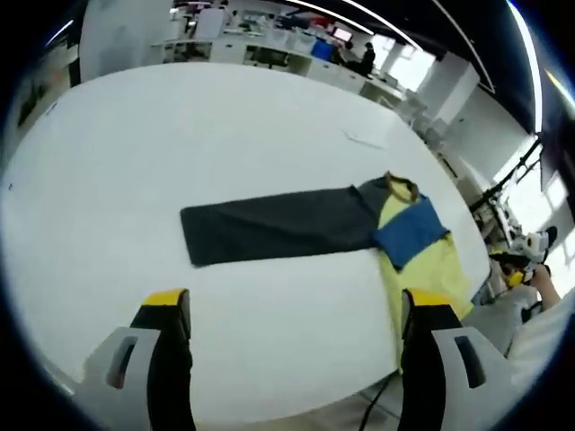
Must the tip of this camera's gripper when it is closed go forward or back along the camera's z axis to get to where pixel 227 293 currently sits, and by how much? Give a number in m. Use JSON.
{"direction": "forward", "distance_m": 0.079}

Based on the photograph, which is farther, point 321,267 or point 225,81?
point 225,81

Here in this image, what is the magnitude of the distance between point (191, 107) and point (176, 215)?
1.122 ft

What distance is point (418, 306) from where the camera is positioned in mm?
74

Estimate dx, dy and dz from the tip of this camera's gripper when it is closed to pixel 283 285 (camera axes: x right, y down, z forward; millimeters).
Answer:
(-12, 46, 108)

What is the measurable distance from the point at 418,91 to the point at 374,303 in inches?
204.33

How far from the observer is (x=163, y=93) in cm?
40.8

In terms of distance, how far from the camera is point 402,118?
201.4cm

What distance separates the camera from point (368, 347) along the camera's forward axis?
0.21m

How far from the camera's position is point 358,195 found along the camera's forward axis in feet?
1.23

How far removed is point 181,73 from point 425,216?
1.02 meters

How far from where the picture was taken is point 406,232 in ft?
1.17

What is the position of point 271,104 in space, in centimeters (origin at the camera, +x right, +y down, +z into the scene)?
(-7.1, -32.5, 51.5)

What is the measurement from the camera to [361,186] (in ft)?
1.31

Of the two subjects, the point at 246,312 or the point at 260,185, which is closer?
the point at 246,312

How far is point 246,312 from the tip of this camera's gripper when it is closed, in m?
0.11

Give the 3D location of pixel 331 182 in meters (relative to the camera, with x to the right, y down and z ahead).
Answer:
(0.075, -0.058, 0.381)

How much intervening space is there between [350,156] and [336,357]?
44.7 cm

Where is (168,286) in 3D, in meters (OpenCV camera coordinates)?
(-0.152, 0.091, 0.179)

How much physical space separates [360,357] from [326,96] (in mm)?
902

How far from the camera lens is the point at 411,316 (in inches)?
2.75

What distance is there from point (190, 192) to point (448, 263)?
0.60 m

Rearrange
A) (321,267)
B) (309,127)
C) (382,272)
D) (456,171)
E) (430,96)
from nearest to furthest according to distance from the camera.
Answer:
(321,267) → (382,272) → (309,127) → (430,96) → (456,171)

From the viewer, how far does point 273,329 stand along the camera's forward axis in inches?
7.67

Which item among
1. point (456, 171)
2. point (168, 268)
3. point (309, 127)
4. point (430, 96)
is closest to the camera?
point (168, 268)

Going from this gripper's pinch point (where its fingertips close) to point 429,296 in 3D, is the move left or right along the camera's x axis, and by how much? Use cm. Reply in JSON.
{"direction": "right", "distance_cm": 7.7}

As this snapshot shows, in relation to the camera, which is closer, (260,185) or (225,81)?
(260,185)
